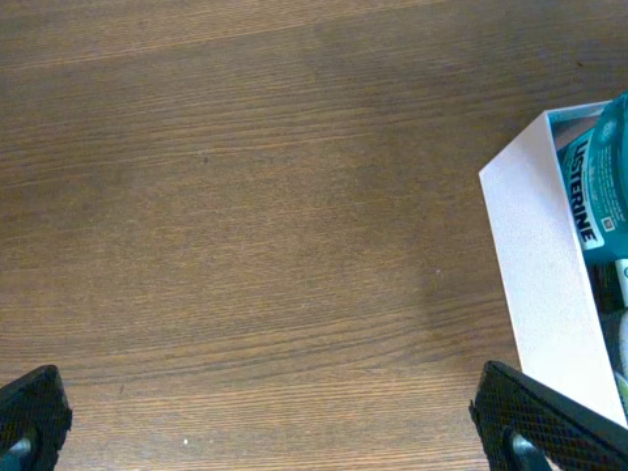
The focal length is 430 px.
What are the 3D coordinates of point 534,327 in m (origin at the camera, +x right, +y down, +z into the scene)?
(0.133, 0.056, 0.270)

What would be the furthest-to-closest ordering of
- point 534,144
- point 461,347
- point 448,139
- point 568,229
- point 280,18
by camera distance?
point 280,18, point 448,139, point 461,347, point 534,144, point 568,229

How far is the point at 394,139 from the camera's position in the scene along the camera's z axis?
1.086 ft

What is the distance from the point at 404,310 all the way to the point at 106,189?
0.815ft

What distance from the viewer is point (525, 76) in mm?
339

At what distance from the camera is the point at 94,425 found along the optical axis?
29.1 cm

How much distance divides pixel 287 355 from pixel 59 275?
188 mm

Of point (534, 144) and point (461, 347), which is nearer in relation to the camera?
point (534, 144)

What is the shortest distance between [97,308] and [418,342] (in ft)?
0.776

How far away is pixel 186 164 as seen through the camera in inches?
13.03

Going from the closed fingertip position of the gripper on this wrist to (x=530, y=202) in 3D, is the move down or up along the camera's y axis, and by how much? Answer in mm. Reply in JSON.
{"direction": "up", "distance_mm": 53}

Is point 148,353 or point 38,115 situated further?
point 38,115

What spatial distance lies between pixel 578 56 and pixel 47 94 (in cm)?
43.3

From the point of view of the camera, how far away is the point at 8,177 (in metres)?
0.332

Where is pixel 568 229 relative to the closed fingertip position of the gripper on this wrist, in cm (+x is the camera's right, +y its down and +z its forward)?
(13.6, -3.7, 12.9)

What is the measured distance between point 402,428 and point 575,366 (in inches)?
4.45

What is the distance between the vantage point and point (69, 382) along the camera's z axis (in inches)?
11.72

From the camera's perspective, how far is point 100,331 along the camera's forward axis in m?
0.305

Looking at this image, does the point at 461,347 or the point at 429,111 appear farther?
the point at 429,111

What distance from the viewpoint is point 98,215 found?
12.75 inches

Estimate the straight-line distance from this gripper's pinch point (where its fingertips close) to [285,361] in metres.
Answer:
0.211

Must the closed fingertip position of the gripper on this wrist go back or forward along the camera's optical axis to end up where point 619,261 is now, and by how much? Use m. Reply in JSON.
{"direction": "forward", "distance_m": 0.125}

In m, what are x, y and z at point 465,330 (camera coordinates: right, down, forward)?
(0.103, 0.065, 0.301)

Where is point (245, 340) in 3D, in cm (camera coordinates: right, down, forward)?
(-5.0, 7.6, 30.2)

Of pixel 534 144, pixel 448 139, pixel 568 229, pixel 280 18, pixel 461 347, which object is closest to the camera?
pixel 568 229

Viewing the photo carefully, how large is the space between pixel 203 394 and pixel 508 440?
0.249 m

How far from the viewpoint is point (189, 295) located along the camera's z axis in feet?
1.015
